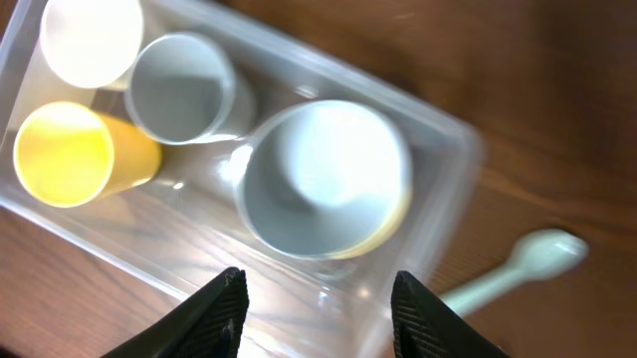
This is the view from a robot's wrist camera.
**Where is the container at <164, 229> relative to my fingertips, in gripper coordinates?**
153mm left, 111mm down, 200mm forward

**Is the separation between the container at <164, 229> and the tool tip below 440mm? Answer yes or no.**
yes

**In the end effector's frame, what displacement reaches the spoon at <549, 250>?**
205mm right, 104mm down, 159mm forward

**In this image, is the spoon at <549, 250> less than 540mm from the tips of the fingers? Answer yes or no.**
yes

